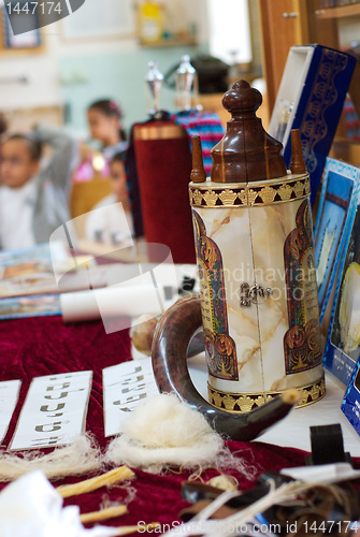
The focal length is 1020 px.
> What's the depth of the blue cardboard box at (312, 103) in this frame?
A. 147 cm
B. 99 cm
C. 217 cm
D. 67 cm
A. 147 cm
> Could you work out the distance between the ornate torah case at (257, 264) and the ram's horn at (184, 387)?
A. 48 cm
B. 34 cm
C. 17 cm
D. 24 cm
C. 17 cm
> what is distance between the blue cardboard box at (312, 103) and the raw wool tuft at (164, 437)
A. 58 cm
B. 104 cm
A. 58 cm
